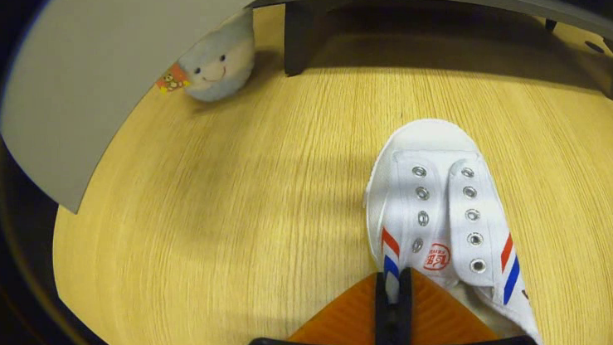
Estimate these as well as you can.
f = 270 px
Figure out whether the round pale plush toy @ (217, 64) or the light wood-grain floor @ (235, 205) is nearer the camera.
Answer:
The light wood-grain floor.
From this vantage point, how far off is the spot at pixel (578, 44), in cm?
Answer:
25.3 centimetres.
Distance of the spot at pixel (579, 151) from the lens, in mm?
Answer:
158 millimetres.
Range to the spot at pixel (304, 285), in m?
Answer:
0.172 metres.
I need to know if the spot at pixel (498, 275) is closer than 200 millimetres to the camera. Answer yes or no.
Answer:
Yes.
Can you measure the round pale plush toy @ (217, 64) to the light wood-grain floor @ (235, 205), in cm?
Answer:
16.7 centimetres.
